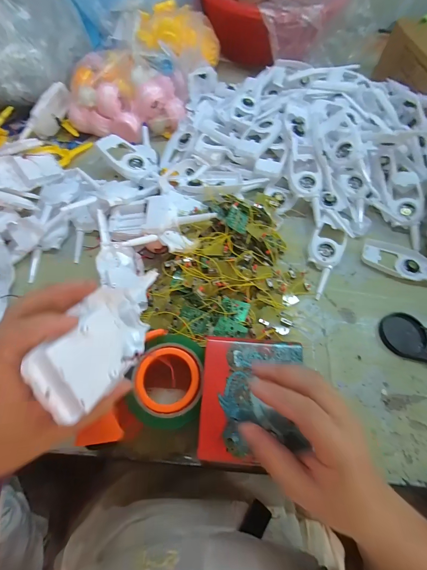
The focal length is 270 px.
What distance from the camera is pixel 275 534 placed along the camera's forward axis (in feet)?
1.047

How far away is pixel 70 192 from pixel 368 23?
2.765 ft

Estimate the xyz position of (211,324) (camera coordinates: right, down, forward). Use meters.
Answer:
(-0.003, 0.058, 0.402)

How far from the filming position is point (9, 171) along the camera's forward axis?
0.470 metres

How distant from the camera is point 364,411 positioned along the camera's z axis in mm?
357

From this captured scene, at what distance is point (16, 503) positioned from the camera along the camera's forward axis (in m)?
0.345

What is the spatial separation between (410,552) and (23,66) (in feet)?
2.850

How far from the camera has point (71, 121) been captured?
1.862ft

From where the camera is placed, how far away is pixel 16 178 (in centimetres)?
47.5

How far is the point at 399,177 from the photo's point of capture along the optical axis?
540 mm

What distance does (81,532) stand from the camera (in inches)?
13.36

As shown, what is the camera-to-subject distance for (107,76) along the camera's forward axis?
523 millimetres

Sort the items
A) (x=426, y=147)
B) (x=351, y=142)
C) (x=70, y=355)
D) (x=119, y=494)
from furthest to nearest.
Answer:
(x=426, y=147) → (x=351, y=142) → (x=119, y=494) → (x=70, y=355)

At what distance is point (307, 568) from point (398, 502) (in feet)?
0.480

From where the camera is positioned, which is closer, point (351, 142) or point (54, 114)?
point (351, 142)

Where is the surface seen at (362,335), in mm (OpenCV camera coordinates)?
(227, 77, 414)

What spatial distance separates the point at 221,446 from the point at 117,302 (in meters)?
0.164

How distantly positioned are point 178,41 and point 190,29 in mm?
34

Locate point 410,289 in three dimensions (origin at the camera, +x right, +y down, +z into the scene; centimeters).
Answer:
(32.2, 0.7, 44.6)

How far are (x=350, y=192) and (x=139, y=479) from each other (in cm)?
58.8

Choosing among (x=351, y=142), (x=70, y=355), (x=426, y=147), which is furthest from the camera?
(x=426, y=147)

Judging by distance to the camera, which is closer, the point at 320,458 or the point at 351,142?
the point at 320,458
